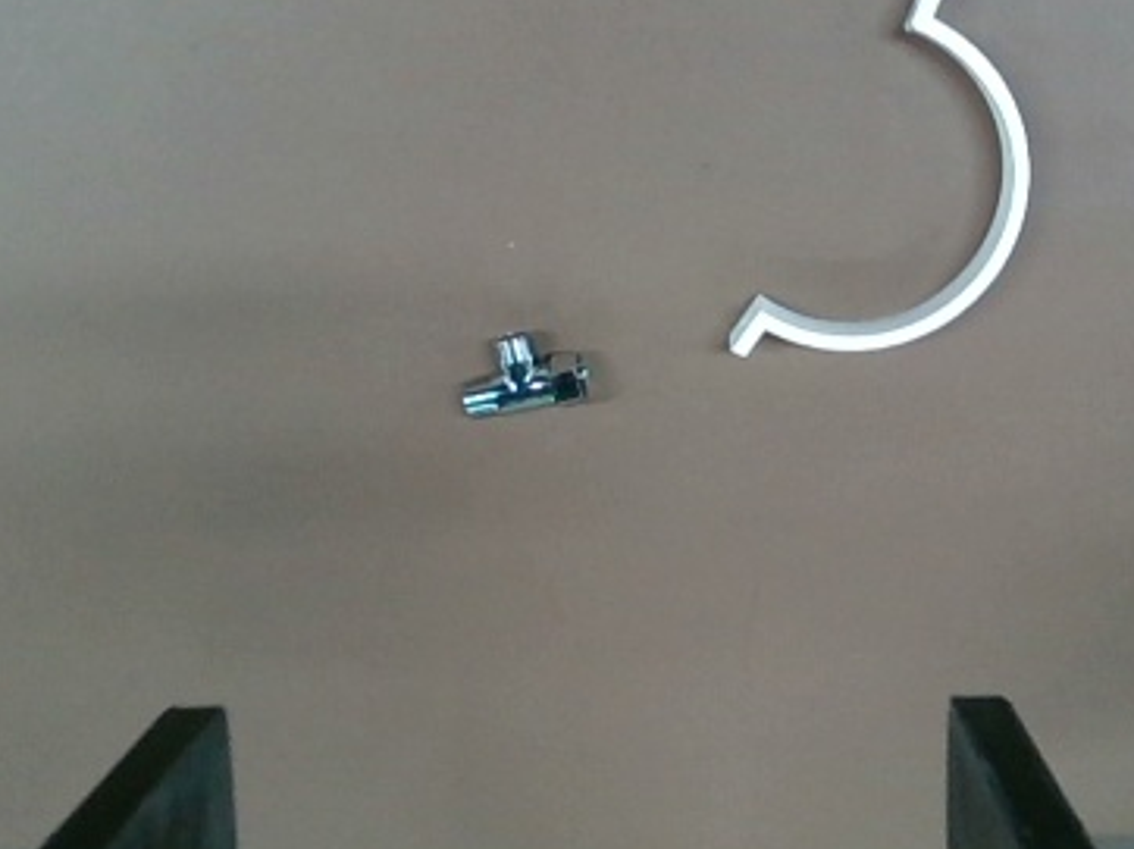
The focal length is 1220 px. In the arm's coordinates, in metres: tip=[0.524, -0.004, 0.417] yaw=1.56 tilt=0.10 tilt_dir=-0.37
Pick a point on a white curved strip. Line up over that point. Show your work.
White curved strip: pixel (765, 317)
Spot straight below the gripper: (684, 237)
Gap right in the picture: about 0.037 m
Gap up in the picture: about -0.037 m
Picture right, in the arm's axes = (cos(yaw), sin(yaw)) = (cos(1.56), sin(1.56)) = (0.011, 1.000)
Picture up, in the arm's axes = (-sin(yaw), cos(yaw)) = (-1.000, 0.011)
Move = gap right * picture right + gap up * picture up = 0.037 * (0.011, 1.000) + (-0.037) * (-1.000, 0.011) = (0.037, 0.037) m
Goal = tip + move = (0.524, -0.004) + (0.037, 0.037) = (0.561, 0.033) m
Length of the move = sqrt(0.037^2 + 0.037^2) = 0.052 m
Lined up before moving (within 0.02 m)? 0.052 >= 0.02, so no
